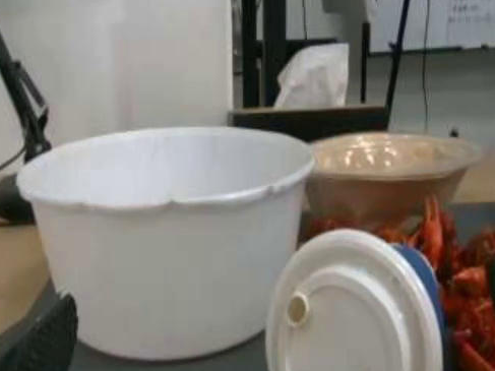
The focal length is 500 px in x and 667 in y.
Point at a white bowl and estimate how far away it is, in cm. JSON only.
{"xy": [167, 226], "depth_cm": 29.2}
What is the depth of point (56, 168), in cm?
41.7
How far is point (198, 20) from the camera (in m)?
0.709
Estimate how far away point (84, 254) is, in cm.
30.9
